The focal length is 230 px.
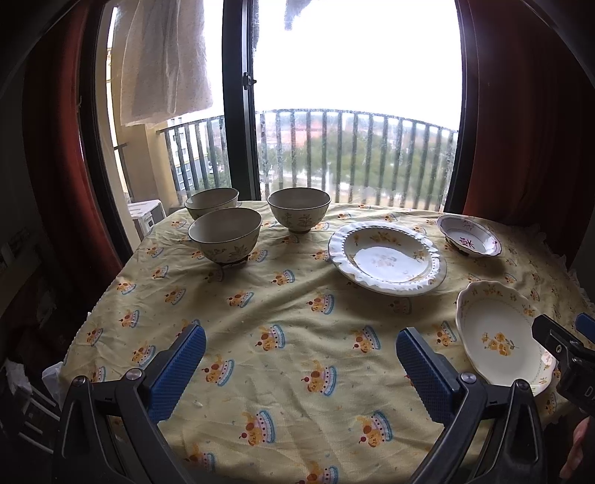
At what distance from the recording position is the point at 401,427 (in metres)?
0.168

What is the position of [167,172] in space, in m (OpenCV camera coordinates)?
(-1.519, -1.006, 2.162)

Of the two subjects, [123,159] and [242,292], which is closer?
[242,292]

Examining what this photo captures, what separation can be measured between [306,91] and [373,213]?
1.448 ft

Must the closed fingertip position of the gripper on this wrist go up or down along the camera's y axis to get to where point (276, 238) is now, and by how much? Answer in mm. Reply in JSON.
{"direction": "up", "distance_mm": 80}

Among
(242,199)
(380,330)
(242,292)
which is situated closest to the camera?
(380,330)

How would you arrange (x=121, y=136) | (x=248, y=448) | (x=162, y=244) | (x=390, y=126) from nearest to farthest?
(x=248, y=448)
(x=162, y=244)
(x=390, y=126)
(x=121, y=136)

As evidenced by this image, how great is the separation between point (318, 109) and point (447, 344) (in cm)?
70.0

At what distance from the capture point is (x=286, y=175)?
75.5 centimetres

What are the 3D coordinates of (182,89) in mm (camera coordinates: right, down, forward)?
(-664, -971, 897)

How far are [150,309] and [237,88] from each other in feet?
2.078

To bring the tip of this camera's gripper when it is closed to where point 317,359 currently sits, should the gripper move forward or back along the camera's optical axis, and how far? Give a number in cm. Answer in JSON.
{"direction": "forward", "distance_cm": 11.3}

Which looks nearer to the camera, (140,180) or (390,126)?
(390,126)

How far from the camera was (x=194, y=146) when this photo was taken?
2.013 m

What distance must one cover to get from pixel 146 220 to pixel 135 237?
25.6 cm

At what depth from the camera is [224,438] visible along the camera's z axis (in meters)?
0.165

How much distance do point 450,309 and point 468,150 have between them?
0.629 m

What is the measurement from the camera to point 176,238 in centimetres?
46.1

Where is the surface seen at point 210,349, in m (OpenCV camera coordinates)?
(-0.109, 0.108, 0.250)

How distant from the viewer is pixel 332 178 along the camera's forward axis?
0.740 metres

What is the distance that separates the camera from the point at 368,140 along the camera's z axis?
25.19 inches

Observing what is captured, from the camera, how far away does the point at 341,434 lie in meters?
0.171

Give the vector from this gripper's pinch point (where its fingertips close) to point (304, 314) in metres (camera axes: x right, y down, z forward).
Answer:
(0.007, 0.036, 0.168)

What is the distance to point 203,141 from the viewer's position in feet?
6.475

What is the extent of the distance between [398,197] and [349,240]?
471 millimetres

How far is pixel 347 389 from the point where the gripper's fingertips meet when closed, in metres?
0.141

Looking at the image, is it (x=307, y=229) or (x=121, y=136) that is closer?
(x=307, y=229)
